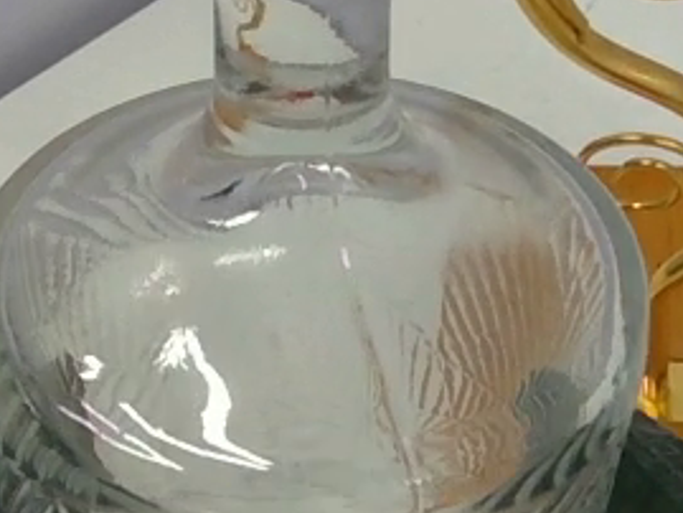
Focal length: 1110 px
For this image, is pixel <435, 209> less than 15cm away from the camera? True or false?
true
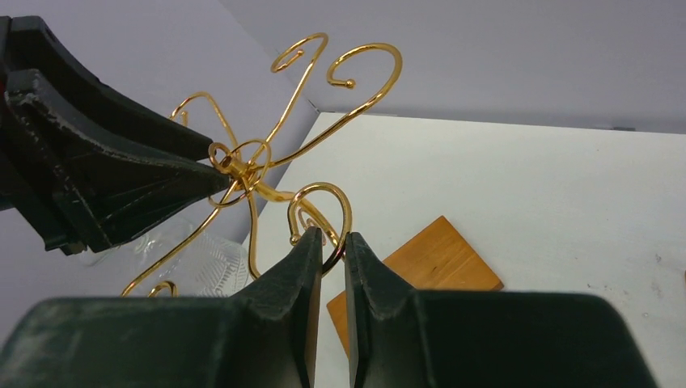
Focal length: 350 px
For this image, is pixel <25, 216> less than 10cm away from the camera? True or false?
false
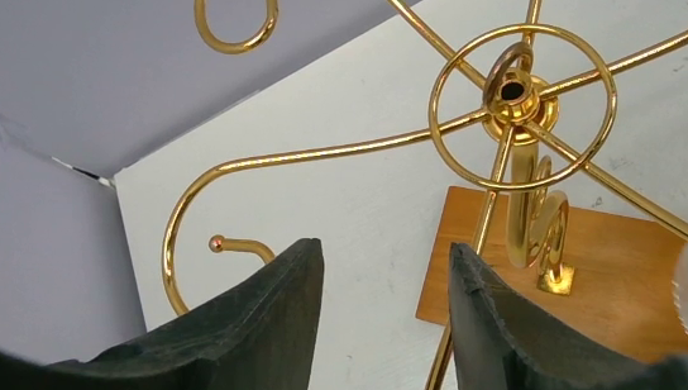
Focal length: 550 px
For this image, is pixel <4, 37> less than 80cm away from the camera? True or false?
true
